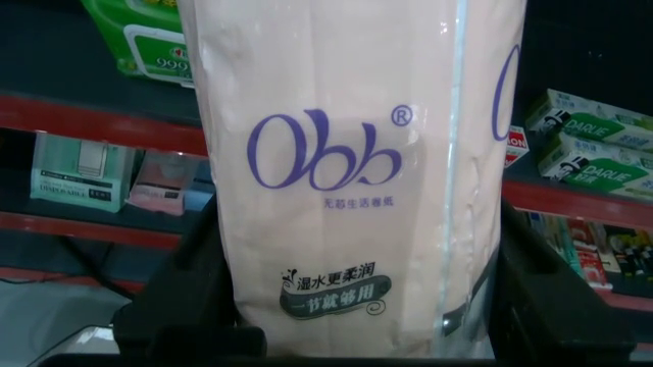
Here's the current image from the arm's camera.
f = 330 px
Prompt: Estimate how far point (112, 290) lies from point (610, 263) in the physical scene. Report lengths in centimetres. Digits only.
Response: 137.1

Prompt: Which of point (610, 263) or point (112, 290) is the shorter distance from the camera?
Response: point (610, 263)

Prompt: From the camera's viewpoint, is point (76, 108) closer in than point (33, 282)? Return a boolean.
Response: True

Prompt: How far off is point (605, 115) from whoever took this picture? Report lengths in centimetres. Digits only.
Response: 44.7

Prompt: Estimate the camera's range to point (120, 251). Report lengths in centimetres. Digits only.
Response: 102.4

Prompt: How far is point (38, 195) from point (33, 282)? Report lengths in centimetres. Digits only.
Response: 51.3

